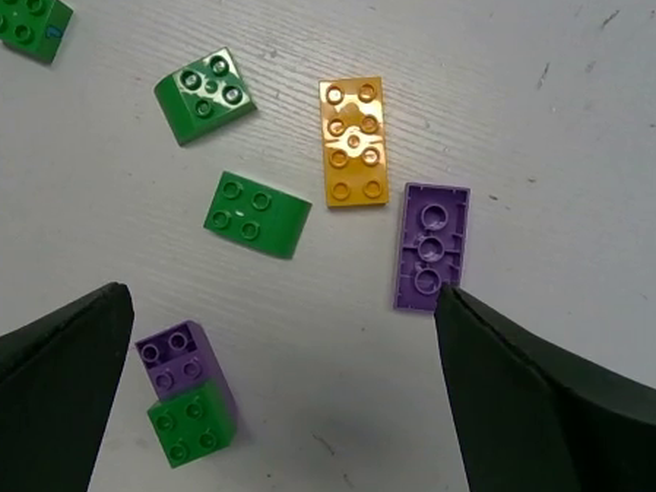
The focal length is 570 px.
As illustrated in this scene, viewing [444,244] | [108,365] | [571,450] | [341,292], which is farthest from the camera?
[341,292]

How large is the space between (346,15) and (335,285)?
0.474ft

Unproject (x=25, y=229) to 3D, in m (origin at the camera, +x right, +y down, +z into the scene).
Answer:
(-0.170, -0.009, 0.313)

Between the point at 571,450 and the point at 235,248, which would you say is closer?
the point at 571,450

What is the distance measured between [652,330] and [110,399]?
28.3 centimetres

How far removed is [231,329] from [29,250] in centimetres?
12.2

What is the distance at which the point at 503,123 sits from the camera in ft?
0.996

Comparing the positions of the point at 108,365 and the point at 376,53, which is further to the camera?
the point at 376,53

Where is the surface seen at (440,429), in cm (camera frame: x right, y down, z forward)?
(6.1, 9.9, 31.3)

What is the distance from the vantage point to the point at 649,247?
305 millimetres

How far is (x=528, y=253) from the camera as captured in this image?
1.006ft

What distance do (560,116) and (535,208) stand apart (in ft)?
0.164

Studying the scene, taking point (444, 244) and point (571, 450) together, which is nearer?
point (571, 450)

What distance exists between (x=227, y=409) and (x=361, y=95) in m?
0.174

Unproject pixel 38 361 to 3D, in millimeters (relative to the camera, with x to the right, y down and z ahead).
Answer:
(-50, 20, 97)

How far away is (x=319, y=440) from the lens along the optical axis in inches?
12.41

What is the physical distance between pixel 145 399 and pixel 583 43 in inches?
11.99

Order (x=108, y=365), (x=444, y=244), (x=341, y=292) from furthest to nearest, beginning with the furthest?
(x=341, y=292) → (x=444, y=244) → (x=108, y=365)

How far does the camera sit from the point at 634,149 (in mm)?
303

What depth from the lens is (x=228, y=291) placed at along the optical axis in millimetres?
312

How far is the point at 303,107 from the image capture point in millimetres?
306

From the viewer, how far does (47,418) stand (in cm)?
10.2

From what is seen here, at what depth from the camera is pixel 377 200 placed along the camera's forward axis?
0.288 metres
